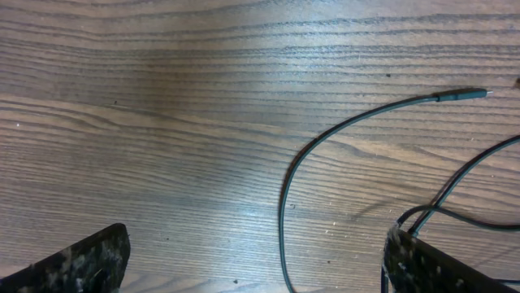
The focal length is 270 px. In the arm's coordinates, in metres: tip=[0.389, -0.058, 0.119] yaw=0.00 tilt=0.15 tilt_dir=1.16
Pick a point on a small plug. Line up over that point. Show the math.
Small plug: pixel (465, 94)
Spot straight below the gripper: (250, 140)
Offset right in the picture ≈ 0.170 m
Offset up in the picture ≈ 0.039 m
Picture right, in the arm's axes = (cos(yaw), sin(yaw)) = (cos(0.00), sin(0.00)) = (1.000, 0.000)
Picture up, in the arm's axes = (-sin(yaw), cos(yaw)) = (0.000, 1.000)
Move = offset right × picture right + offset up × picture up = 0.170 × (1.000, 0.000) + 0.039 × (0.000, 1.000) = (0.170, 0.039) m
New position = tip + move = (0.389, -0.058) + (0.170, 0.039) = (0.559, -0.019) m
Length of the move = √(0.170² + 0.039²) = 0.174 m
Lined up to begin with (within 0.02 m)? 0.174 ≥ 0.02, so no
